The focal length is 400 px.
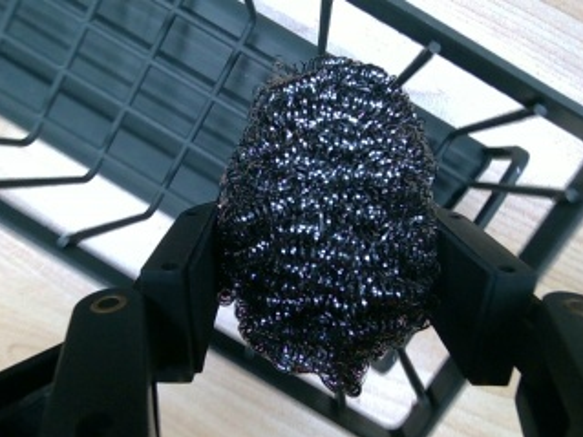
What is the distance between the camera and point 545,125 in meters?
0.183

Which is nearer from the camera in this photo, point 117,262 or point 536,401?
point 536,401

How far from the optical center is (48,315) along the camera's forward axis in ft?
0.681

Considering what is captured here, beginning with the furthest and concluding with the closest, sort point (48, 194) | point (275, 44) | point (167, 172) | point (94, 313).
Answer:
point (48, 194), point (167, 172), point (275, 44), point (94, 313)

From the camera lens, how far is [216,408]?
20.9cm

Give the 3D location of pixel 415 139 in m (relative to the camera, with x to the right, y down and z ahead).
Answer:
(0.025, -0.016, 0.079)

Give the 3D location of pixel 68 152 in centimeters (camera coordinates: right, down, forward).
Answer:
(-10.5, -3.1, 18.4)

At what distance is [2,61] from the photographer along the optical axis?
0.171 m

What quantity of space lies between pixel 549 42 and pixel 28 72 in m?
0.231

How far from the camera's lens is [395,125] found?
0.078 metres

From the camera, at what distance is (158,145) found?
0.171 m

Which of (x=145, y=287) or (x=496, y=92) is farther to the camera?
(x=496, y=92)

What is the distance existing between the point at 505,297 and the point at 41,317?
223 millimetres

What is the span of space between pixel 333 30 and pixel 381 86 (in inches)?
4.72

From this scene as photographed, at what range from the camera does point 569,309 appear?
2.61 inches

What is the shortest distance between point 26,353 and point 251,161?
0.208m

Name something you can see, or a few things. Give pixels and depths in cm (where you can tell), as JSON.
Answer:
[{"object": "steel scourer", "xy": [328, 211], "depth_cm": 7.2}, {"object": "wire rack", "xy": [538, 117]}]

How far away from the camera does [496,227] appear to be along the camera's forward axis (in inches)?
7.48
